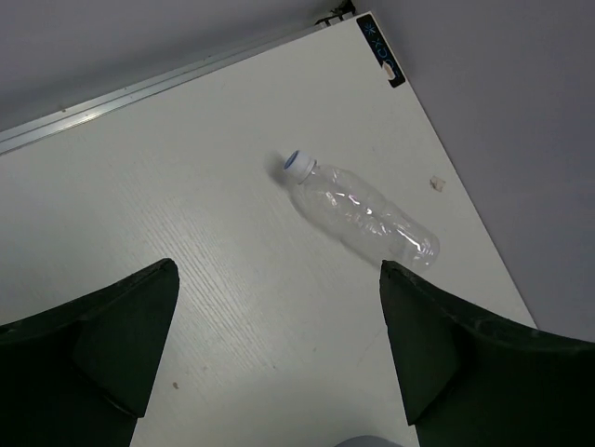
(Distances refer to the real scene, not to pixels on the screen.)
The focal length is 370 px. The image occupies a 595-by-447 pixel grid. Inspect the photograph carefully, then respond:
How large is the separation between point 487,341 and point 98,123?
367 mm

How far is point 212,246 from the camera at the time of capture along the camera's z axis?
37.3cm

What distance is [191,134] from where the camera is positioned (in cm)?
37.9

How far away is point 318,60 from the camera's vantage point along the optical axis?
0.470m

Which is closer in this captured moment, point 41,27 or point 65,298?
point 41,27

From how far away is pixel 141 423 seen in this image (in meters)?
0.320

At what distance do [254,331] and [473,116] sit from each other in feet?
1.343

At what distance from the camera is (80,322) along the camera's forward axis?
8.4 cm

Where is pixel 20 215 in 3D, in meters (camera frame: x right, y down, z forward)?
(-0.225, -0.010, 0.301)

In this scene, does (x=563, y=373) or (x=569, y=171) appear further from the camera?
(x=569, y=171)

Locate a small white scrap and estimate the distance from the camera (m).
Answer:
[434, 183], 0.536 m

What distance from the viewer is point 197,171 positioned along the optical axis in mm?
376

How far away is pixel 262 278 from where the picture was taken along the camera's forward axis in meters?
0.392

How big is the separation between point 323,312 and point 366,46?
0.372 meters

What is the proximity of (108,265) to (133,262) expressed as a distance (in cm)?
2.1

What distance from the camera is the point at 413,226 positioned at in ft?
1.628

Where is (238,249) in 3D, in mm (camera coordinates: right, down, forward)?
(-55, 23, 385)

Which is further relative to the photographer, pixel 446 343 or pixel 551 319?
pixel 551 319
